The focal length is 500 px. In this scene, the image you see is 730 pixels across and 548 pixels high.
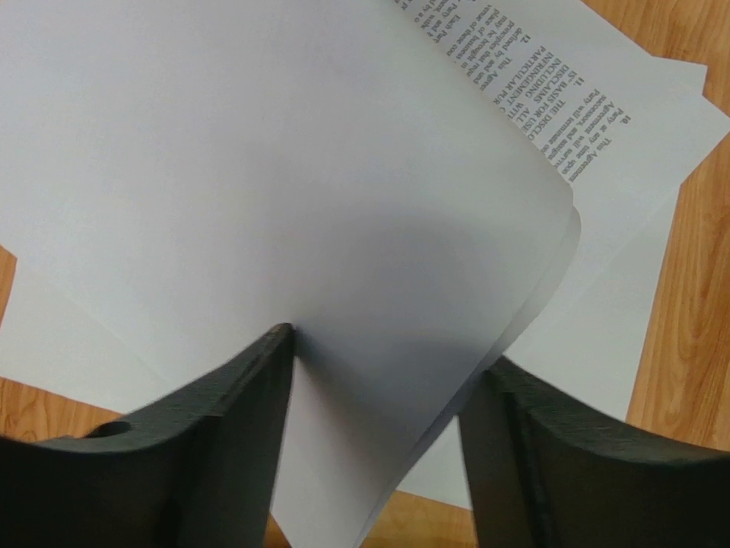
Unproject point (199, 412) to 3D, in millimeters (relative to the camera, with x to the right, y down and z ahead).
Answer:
(-28, 23, 83)

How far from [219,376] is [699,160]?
0.697 ft

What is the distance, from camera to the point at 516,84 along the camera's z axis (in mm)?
216

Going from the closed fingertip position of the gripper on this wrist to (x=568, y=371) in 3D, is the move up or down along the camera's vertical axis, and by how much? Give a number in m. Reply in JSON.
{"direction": "down", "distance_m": 0.022}

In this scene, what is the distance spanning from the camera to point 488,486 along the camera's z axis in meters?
0.103

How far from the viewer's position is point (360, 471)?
14.3cm

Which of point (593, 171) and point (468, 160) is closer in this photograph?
point (468, 160)

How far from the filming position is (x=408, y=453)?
0.437 ft

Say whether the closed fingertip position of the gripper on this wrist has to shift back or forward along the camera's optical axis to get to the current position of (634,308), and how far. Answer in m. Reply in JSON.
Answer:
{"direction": "forward", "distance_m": 0.059}

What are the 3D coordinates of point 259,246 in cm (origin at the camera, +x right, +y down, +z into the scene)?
(-3.5, -0.9, 16.5)

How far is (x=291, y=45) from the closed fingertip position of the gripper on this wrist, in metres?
0.098

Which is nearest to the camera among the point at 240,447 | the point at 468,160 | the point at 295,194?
the point at 240,447

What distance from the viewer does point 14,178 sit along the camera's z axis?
0.248m

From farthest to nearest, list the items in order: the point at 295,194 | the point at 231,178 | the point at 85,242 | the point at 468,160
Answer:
the point at 85,242 → the point at 231,178 → the point at 295,194 → the point at 468,160

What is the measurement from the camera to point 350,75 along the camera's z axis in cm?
14.6

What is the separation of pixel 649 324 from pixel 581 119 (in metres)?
0.093

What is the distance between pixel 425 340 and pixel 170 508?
0.255ft

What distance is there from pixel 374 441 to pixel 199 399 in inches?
2.48

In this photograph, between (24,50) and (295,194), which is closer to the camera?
(295,194)

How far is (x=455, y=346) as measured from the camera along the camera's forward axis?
12.4cm

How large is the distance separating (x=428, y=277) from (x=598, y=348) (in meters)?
0.122

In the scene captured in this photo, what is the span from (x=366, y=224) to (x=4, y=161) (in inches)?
8.60

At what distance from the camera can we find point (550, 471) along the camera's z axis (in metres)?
0.068

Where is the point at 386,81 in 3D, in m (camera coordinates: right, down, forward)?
(0.006, -0.054, 0.140)

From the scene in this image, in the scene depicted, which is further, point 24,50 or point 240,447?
point 24,50

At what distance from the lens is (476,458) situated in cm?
11.5

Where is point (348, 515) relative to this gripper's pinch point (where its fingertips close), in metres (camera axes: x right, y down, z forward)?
(-0.007, 0.053, 0.001)
